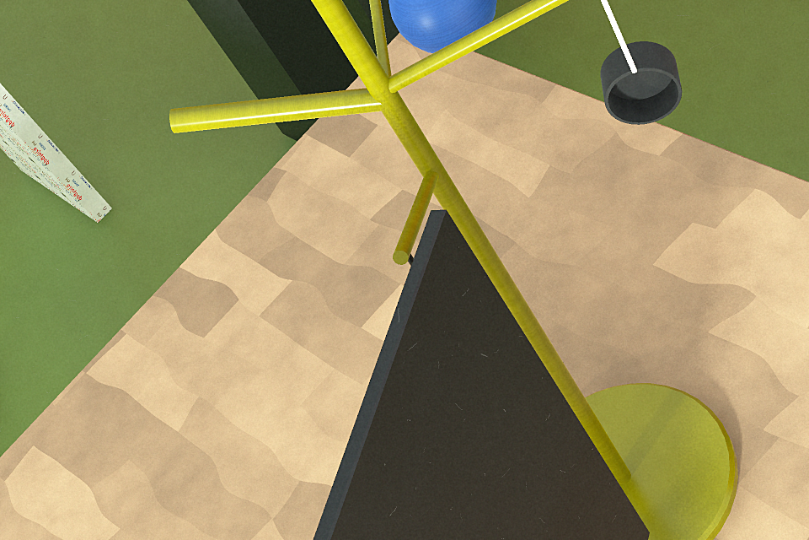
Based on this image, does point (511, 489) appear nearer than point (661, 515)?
Yes

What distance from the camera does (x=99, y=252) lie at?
2741 mm

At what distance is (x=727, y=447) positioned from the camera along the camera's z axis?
0.994 metres

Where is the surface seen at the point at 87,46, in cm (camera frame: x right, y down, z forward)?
(-69.9, -49.1, 319.0)

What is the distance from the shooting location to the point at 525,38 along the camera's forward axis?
102.32 inches

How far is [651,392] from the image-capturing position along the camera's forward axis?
104.6 centimetres

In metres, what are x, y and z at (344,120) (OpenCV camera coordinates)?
(-0.058, -0.144, 1.395)

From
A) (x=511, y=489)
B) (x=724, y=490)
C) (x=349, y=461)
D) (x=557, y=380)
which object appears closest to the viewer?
(x=349, y=461)

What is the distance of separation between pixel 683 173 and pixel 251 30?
130.5 cm

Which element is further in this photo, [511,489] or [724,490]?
[724,490]

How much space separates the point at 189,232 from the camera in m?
2.666

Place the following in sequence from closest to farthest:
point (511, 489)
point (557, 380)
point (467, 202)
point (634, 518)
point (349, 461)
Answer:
point (349, 461) < point (511, 489) < point (634, 518) < point (557, 380) < point (467, 202)

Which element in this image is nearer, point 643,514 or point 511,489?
point 511,489

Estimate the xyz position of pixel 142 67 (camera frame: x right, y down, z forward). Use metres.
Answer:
(-0.552, -0.427, 3.052)

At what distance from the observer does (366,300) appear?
1239mm

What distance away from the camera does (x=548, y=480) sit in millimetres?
750

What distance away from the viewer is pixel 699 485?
3.232 feet

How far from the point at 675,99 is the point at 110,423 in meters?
0.707

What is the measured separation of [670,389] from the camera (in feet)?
3.415

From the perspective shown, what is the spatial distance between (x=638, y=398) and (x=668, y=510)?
0.314ft

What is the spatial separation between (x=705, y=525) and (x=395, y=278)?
1.253 ft

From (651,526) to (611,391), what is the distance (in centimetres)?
11.7

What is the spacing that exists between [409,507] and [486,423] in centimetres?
7.9
